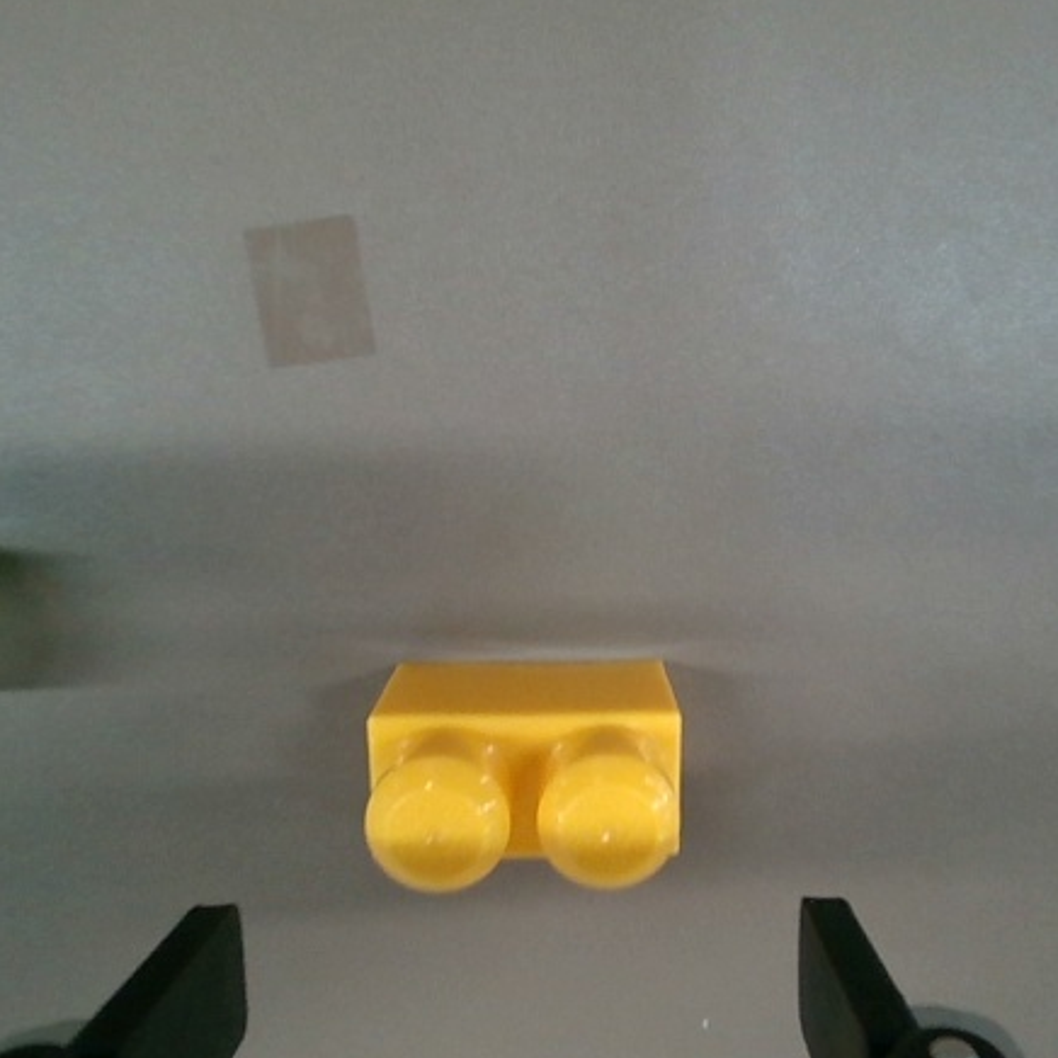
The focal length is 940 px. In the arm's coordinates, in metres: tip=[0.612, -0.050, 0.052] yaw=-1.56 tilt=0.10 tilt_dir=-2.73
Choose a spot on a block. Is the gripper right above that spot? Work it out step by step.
Block: at (520, 760)
Spot straight below the gripper: (528, 847)
Error right in the image: about -0.001 m
Error up in the image: about 0.018 m
Image right, in the arm's axes = (cos(yaw), sin(yaw)) = (cos(-1.56), sin(-1.56)) = (0.011, -1.000)
Image up, in the arm's axes = (-sin(yaw), cos(yaw)) = (1.000, 0.011)
Move = error right * image right + error up * image up = -0.001 * (0.011, -1.000) + 0.018 * (1.000, 0.011) = (0.018, 0.001) m
Target = tip + move = (0.612, -0.050) + (0.018, 0.001) = (0.630, -0.049) m
Length of the move = sqrt(0.018^2 + 0.001^2) = 0.018 m
Lined up (within 0.02 m)? 0.018 < 0.02, so yes
